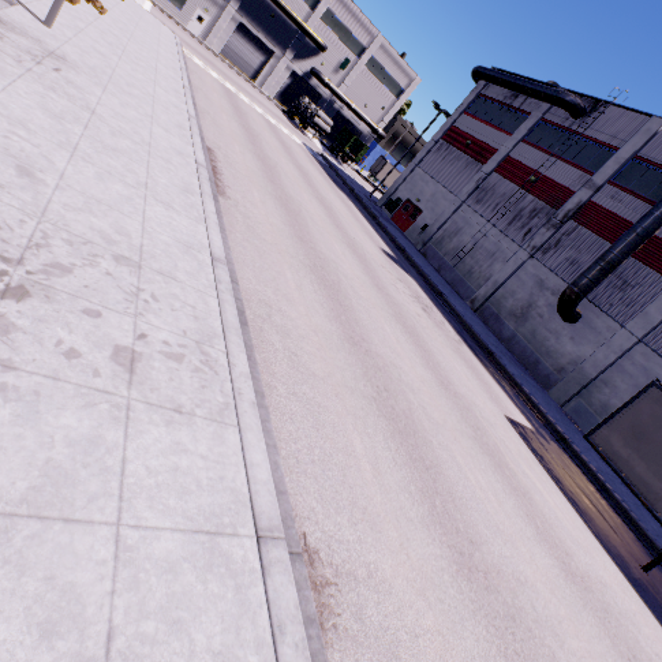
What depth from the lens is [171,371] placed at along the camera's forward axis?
4998mm

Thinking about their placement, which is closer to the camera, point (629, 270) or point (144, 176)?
point (144, 176)

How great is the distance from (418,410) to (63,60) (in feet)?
39.0

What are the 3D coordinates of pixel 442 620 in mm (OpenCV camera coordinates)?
(1338, 3397, 5488)

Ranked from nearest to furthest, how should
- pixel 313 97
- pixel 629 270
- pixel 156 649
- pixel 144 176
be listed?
pixel 156 649 → pixel 144 176 → pixel 629 270 → pixel 313 97

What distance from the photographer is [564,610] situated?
25.1ft

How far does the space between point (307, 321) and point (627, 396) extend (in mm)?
18165

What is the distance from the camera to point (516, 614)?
6.61 meters

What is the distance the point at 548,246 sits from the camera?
25.6 metres

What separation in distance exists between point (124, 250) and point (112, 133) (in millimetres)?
4513

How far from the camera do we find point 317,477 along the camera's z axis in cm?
583

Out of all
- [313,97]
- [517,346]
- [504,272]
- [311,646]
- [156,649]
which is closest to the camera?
[156,649]

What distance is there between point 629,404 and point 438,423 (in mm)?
7664

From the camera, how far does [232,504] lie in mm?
4275

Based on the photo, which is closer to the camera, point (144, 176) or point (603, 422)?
point (144, 176)

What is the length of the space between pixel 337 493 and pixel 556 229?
25.0m

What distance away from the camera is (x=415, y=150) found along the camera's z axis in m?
75.7

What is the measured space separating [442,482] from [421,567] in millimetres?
2335

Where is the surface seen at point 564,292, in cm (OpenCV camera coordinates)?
(1207, -204, 2206)

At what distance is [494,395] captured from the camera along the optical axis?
15768 millimetres

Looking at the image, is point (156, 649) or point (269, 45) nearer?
point (156, 649)

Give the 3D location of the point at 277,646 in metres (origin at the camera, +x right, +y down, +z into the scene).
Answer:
(-0.40, 2.38, 3.59)

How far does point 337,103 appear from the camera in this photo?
56839 mm
